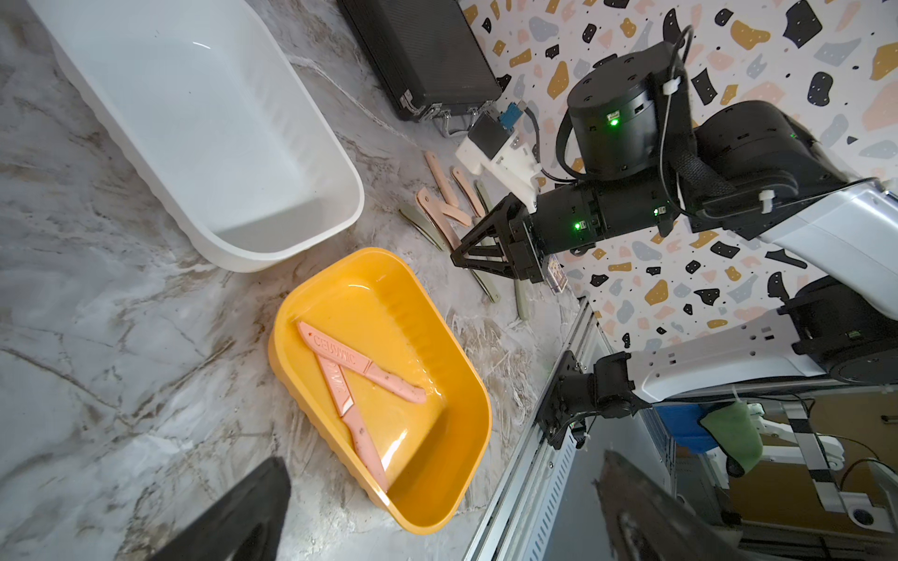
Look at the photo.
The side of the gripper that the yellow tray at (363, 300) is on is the left.
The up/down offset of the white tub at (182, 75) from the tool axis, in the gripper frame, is 0.126 m up.
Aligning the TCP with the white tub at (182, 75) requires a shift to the left.
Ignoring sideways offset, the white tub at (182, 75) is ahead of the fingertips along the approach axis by 0.292 m.
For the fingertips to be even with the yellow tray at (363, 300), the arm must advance 0.255 m.
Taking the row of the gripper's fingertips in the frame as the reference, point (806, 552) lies below it.
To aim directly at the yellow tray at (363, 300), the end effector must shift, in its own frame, down.
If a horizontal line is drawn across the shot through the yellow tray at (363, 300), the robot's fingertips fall below it.
